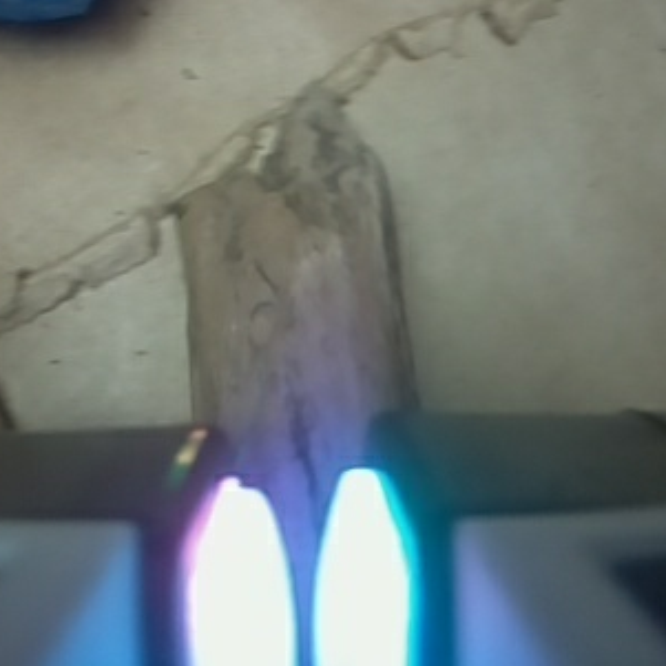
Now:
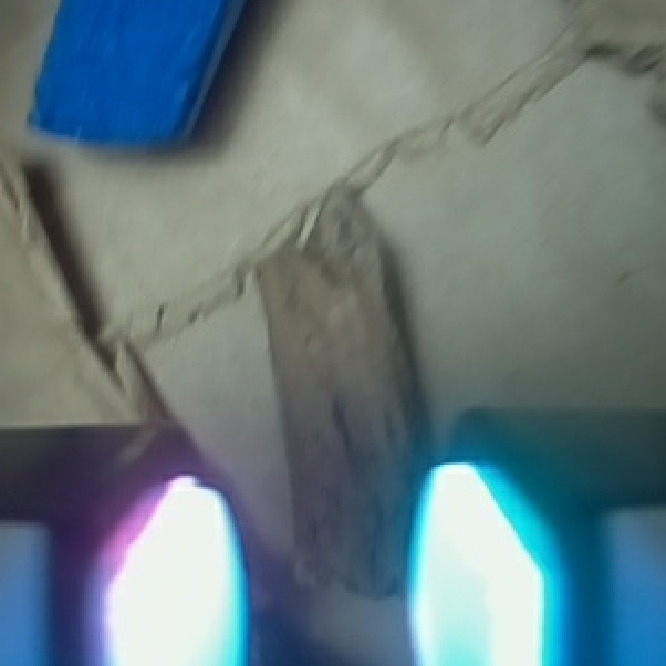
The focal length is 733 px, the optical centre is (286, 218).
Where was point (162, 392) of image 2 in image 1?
[16, 405]
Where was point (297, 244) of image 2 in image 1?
[246, 169]
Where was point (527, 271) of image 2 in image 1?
[576, 222]
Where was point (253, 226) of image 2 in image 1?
[177, 149]
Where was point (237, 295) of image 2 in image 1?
[148, 253]
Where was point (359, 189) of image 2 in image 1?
[342, 95]
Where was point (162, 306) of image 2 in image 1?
[24, 271]
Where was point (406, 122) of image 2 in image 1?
[404, 10]
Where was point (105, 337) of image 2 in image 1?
out of view
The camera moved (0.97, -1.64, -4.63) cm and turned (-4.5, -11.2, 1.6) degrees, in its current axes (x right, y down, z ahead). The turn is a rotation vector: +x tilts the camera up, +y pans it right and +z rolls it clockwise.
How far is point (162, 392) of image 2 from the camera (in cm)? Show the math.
In image 1: (16, 405)
Lens distortion: small
Without the rotation = (16, 405) rotated by (4.5, 11.2, -1.6) degrees = (177, 342)
Shift in y = 342 - 392 = -50 px
Pixels from centre = 342 - 218 = 124 px
Depth = (focal length · move down - pixels from centre · move ahead) / shift = (733 · (-1.64) - 124 · (-4.63)) / (-50) = (-1202.12 - (-574.12)) / (-50) = -628 / (-50) = 12.6 cm
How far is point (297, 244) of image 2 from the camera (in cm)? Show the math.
In image 1: (246, 169)
Lens distortion: small
Without the rotation = (246, 169) rotated by (4.5, 11.2, -1.6) degrees = (388, 109)
Shift in y = 109 - 244 = -135 px
Pixels from centre = 109 - 218 = -109 px
Depth = (focal length · move down - pixels from centre · move ahead) / shift = (733 · (-1.64) - (-109) · (-4.63)) / (-135) = (-1202.12 - 504.67) / (-135) = -1706.79 / (-135) = 12.6 cm
